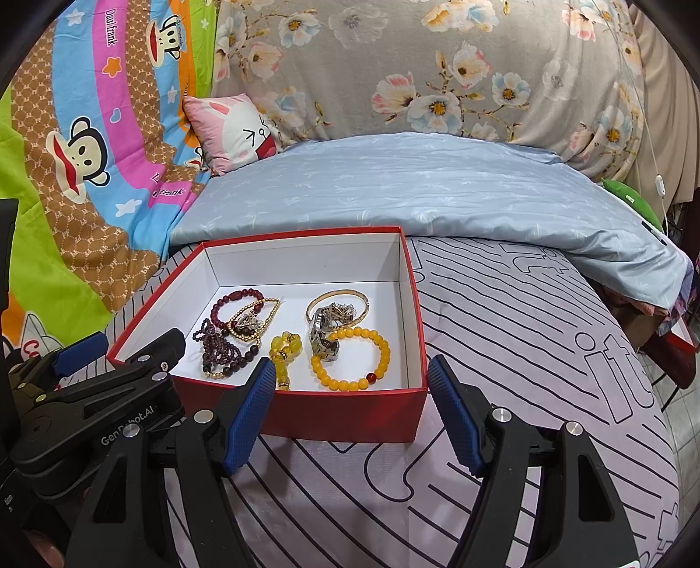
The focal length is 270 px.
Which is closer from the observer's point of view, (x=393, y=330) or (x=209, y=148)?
(x=393, y=330)

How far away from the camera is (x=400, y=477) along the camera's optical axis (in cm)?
13.7

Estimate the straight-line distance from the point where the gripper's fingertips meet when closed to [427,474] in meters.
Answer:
0.088

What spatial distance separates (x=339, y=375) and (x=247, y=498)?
11.8 centimetres

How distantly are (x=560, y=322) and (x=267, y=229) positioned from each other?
1.328 ft

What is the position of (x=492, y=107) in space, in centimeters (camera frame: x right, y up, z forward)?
(55.9, 74.1, 78.0)

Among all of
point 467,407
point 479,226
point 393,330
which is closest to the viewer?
point 467,407

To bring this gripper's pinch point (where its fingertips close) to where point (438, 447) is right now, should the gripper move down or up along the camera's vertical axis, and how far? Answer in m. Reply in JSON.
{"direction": "down", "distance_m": 0.063}

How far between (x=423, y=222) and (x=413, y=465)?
30.3 centimetres

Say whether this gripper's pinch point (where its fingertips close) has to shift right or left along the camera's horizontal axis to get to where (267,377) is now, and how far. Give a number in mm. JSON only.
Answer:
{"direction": "left", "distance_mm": 35}

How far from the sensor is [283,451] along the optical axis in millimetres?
156

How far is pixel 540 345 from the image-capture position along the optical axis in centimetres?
19.7

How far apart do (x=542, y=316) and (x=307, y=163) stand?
0.718 meters

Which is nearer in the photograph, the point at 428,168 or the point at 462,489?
the point at 462,489

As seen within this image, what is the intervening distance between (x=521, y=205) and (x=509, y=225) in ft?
0.347

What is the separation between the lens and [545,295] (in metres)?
0.249

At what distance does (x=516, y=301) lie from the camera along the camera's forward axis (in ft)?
0.812

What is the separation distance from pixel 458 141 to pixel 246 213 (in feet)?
2.834

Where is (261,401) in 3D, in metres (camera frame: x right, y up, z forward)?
(-0.034, -0.041, 0.094)

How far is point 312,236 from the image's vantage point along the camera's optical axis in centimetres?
27.1

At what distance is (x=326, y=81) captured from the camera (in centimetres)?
81.9

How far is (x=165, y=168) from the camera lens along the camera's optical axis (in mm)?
538

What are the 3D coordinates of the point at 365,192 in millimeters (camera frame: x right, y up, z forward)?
(24, 178, 453)

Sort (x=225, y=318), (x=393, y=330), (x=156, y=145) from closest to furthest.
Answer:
(x=393, y=330) → (x=225, y=318) → (x=156, y=145)

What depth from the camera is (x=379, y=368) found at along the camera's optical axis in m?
0.202

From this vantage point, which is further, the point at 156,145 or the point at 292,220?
the point at 156,145

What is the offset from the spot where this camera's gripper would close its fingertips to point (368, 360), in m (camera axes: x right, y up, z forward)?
(0.013, -0.017, 0.084)
